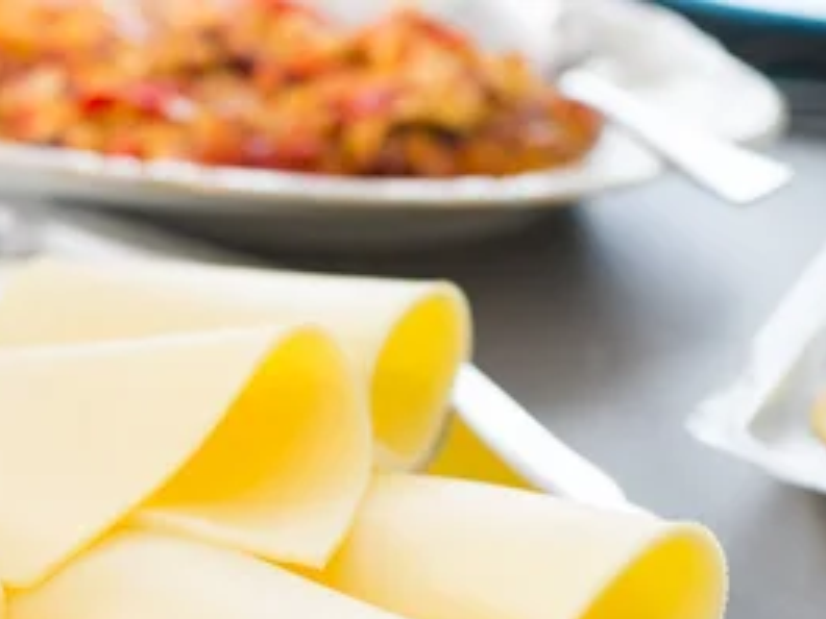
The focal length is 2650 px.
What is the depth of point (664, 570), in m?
0.509
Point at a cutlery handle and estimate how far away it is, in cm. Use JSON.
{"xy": [680, 142], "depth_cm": 72.1}
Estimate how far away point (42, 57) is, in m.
0.810
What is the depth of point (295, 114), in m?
0.751
